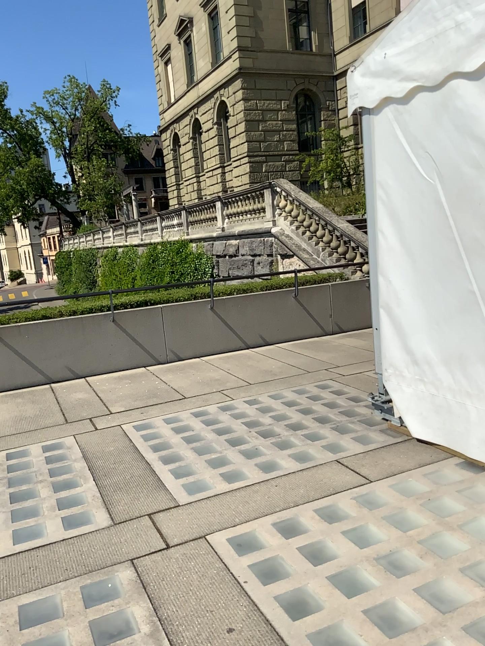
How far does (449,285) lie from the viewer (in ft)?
11.2

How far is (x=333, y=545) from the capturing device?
2664 millimetres

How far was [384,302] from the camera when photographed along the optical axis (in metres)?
3.99

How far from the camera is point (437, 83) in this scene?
3283mm

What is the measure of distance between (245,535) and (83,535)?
910 millimetres

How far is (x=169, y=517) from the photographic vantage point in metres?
3.11

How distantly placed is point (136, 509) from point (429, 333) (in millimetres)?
2236

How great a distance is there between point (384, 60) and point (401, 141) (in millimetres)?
566

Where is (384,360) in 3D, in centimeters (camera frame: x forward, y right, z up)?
(407, 108, -34)

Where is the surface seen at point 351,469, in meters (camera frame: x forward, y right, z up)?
(3.53, 0.72, -1.01)

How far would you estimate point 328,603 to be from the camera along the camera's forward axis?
2271mm

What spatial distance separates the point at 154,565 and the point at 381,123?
10.3 feet

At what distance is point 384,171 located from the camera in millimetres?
3842

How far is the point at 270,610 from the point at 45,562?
1.21m

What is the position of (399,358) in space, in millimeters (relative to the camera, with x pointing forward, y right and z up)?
(3951, 1163, -313)

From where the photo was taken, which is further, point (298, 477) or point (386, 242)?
point (386, 242)

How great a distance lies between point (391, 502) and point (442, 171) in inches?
79.4

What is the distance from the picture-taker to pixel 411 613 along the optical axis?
2.17 meters

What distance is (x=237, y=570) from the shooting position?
8.35 feet
